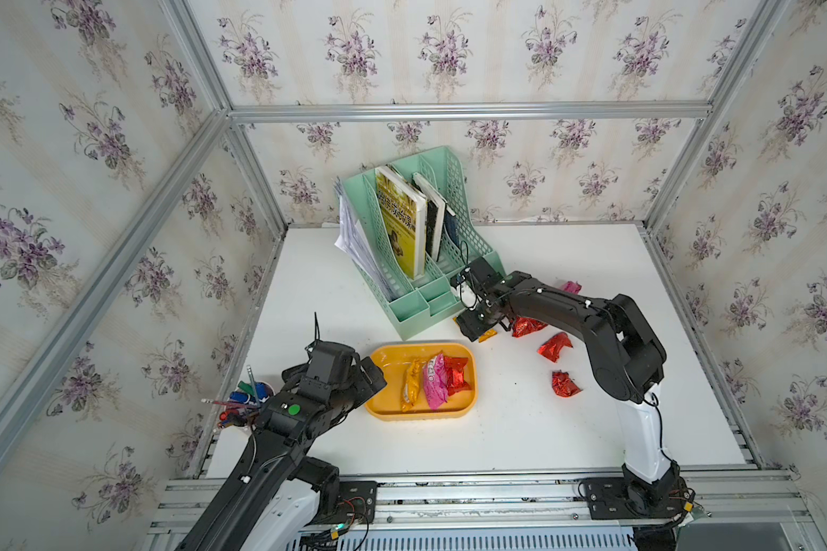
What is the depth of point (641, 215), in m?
1.28
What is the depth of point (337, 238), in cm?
80.2
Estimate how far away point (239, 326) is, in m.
1.05
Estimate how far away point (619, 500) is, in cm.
74.3
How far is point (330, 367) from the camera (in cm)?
59.0
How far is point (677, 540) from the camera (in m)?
0.71
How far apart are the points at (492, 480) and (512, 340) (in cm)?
31.9
